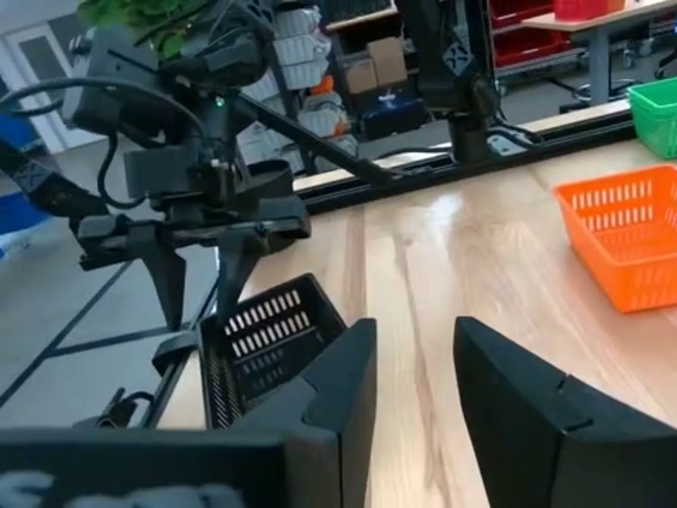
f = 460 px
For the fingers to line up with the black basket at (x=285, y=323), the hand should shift 8.9 cm to the left.
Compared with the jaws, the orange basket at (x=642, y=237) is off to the right.
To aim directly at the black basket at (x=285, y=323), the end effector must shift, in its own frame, down.
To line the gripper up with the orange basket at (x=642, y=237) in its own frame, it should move 24.7 cm to the right and 7.8 cm down.
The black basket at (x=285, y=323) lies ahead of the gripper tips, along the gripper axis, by 28.2 cm.
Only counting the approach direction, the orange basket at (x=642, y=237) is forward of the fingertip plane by 31.5 cm.
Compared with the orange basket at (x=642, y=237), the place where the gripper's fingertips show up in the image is lower.
